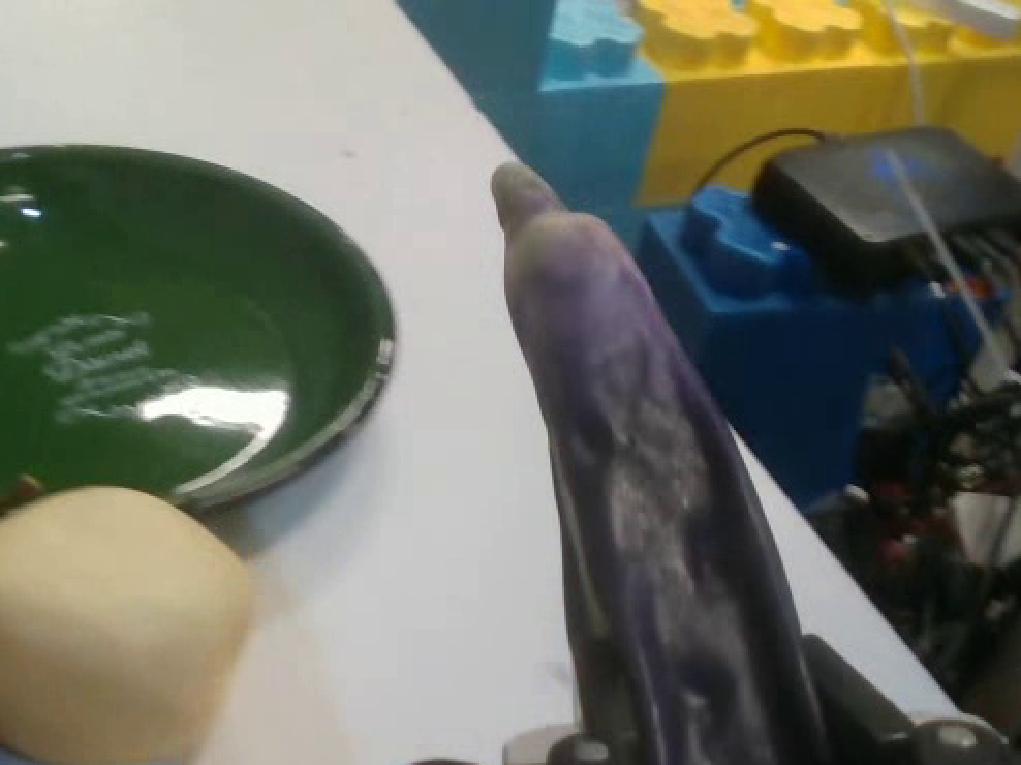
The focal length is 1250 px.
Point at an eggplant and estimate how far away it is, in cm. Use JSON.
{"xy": [658, 538], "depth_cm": 17.8}
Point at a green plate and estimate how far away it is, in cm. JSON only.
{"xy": [69, 321], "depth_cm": 48.8}
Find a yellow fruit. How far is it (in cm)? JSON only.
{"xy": [85, 621], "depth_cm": 31.6}
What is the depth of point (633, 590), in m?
0.172
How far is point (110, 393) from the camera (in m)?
0.464
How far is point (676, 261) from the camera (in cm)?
109.5
